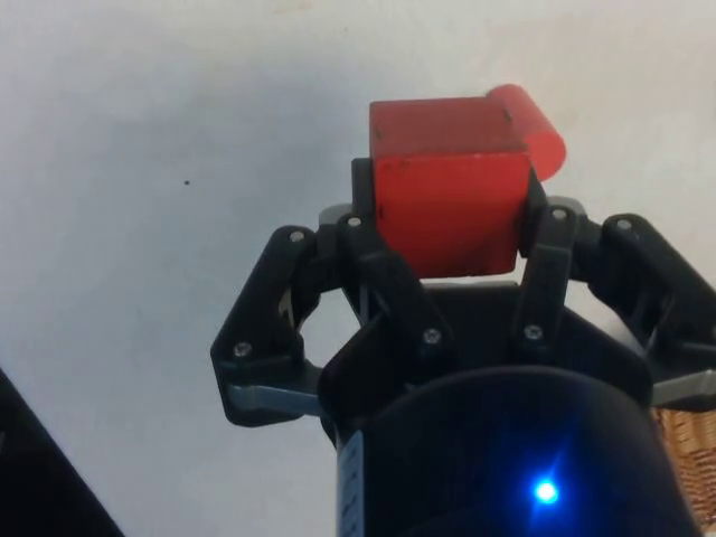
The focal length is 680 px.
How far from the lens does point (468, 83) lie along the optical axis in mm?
370

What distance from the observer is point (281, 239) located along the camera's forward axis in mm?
182

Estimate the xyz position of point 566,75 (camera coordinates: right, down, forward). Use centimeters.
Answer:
(11.2, -11.1, 37.2)

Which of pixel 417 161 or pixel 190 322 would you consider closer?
pixel 417 161

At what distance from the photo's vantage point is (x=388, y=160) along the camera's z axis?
0.610 feet

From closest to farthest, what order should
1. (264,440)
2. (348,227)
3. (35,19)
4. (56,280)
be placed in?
(348,227)
(35,19)
(56,280)
(264,440)

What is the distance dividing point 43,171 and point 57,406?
0.613 feet

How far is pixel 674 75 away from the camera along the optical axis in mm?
378

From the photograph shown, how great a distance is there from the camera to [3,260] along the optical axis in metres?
0.411

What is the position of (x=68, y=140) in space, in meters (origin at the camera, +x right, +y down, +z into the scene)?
(-0.157, -0.076, 0.370)

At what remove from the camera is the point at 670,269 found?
16.4 cm

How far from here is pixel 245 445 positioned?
1.723 feet

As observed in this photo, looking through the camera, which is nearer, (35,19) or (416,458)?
(416,458)

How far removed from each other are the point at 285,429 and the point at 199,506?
115 millimetres

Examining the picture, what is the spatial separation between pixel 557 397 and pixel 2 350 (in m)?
0.430

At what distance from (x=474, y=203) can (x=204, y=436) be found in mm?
383

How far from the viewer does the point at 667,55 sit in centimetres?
37.0

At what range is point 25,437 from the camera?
49.8 centimetres

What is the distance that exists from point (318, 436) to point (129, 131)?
0.888 feet

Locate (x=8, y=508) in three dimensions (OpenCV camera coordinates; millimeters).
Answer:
(-277, 180, 540)

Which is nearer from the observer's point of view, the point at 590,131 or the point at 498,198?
the point at 498,198

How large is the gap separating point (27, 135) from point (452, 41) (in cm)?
23.1

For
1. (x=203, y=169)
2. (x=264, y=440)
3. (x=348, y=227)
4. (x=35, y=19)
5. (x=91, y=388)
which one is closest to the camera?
(x=348, y=227)
